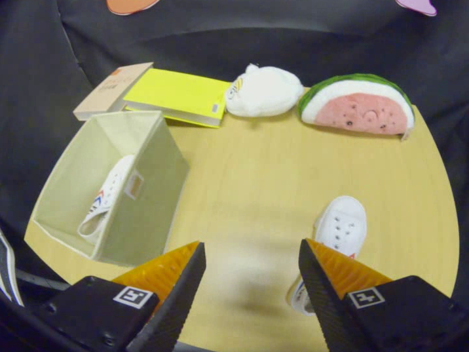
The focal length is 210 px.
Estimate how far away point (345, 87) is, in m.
0.40
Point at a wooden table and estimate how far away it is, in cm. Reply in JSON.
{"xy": [256, 179], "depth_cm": 41.3}
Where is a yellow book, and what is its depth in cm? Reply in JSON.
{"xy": [175, 95], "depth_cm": 49.6}
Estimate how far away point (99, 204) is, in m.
0.33
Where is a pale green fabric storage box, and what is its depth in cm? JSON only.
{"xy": [157, 192], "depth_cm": 30.9}
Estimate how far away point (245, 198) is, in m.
0.38
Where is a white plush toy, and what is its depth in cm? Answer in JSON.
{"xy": [262, 91], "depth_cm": 45.0}
